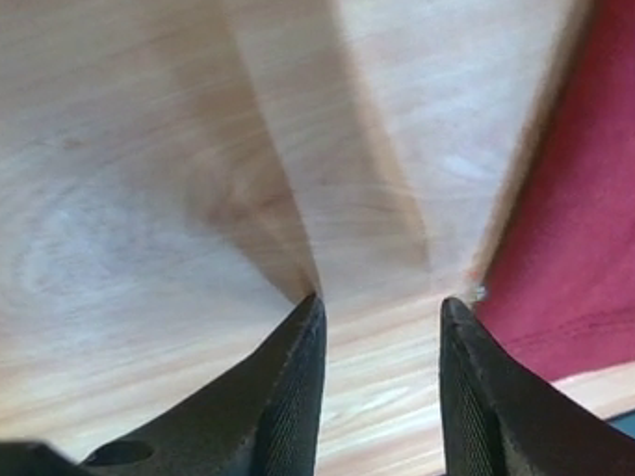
Which is the more distant of the spot at (58, 437) and the spot at (522, 408)? -> the spot at (58, 437)
Tell me: the spot at (23, 320) or the spot at (424, 369), which is nearer the camera? -> the spot at (23, 320)
Is the spot at (476, 259) in excess of 0.2 metres from the lens? (Y/N) -> N
Tell me which of the spot at (342, 10) and the spot at (130, 361) sits nearer to the lens. -> the spot at (342, 10)
How far from the spot at (476, 259) is the spot at (130, 361)? A rough figure will do. -> 0.07 metres
